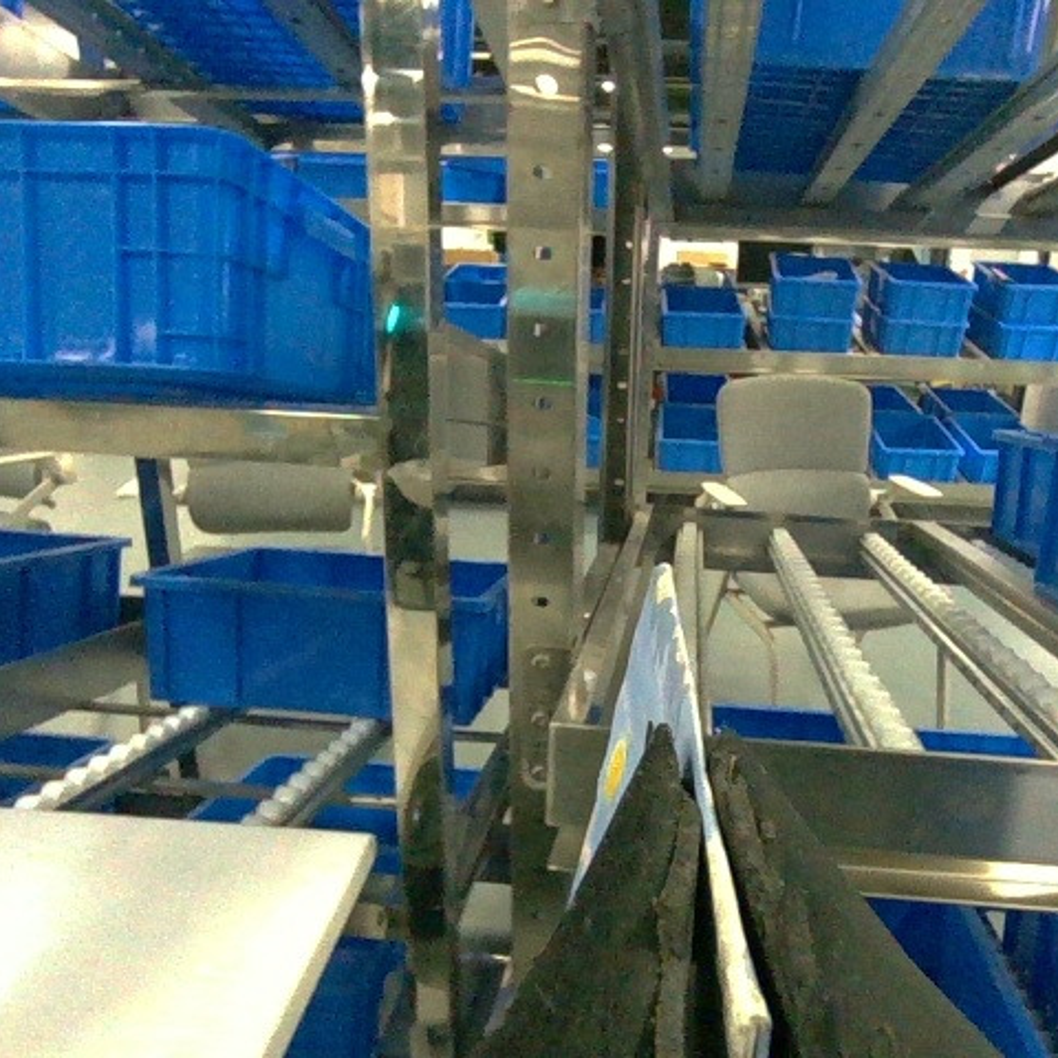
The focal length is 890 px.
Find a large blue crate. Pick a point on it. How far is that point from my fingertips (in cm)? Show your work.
Where the fingertips would meet: pixel (698, 744), depth: about 10.1 cm
Large blue crate: pixel (115, 263), depth: about 57.7 cm
Ahead = object depth - fingertip depth = 57.7 - 10.1 = 47.6 cm
Right of the fingertips: about -34.0 cm
Down from the fingertips: about -20.7 cm
Total distance = sqrt(ahead^2 + right^2 + down^2) = sqrt(47.6^2 + (-34.0)^2 + (-20.7)^2) = 62.1 cm
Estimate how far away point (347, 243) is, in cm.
75.9
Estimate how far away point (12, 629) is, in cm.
121.9
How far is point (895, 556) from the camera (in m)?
1.249
